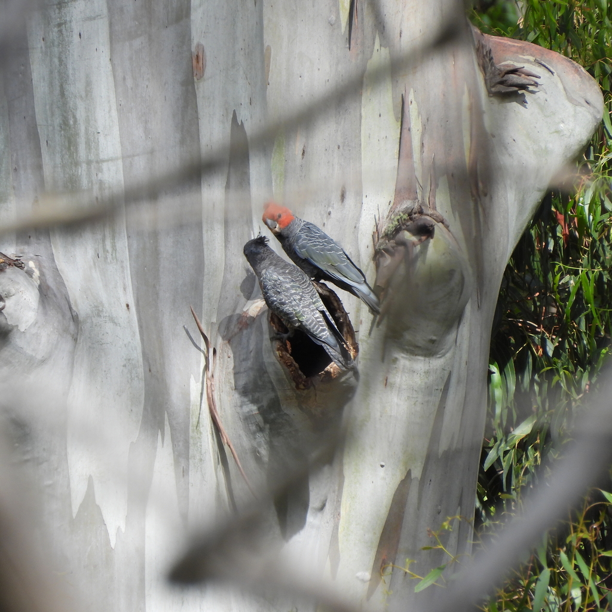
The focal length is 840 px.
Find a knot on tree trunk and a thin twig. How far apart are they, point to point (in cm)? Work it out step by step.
Knot on tree trunk: pixel (419, 279), depth ≈ 157.0 cm
Thin twig: pixel (213, 403), depth ≈ 168.5 cm
Difference across the image ≈ 47.0 cm
Depth difference = 168.5 - 157.0 = 11.5 cm
Straight-line distance = √(difference across the image² + depth difference²) = √(47.0² + 11.5²) = 48.4 cm
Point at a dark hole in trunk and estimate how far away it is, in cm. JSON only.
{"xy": [308, 349], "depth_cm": 179.1}
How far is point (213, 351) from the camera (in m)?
1.701
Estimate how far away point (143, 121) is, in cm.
167.5
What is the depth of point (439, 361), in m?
1.654
